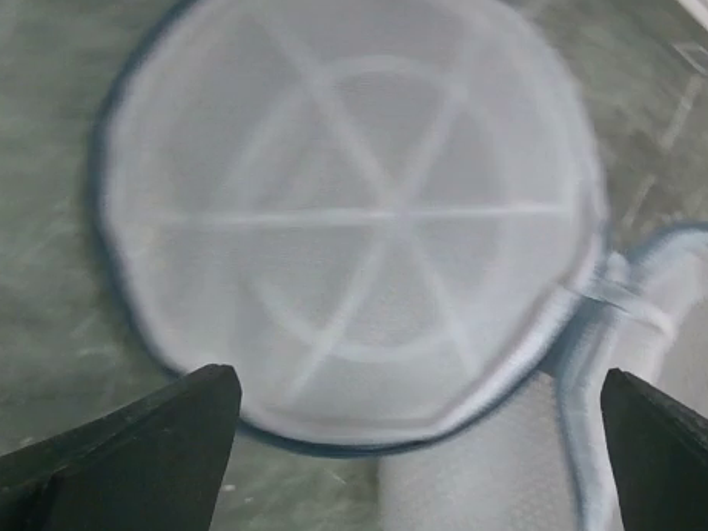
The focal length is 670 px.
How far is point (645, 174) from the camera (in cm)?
33.8
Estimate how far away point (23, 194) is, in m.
0.171
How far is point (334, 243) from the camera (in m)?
0.195
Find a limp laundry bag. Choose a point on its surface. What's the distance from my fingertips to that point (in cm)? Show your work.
Where the fingertips would meet: pixel (417, 376), depth ≈ 14.9 cm
Limp laundry bag: pixel (349, 214), depth ≈ 19.6 cm
Ahead = object depth - fingertip depth = 19.6 - 14.9 = 4.7 cm
Right of the fingertips ≈ -2.2 cm
Down from the fingertips ≈ -4.2 cm
Distance = √(ahead² + right² + down²) = √(4.7² + (-2.2)² + (-4.2)²) = 6.7 cm
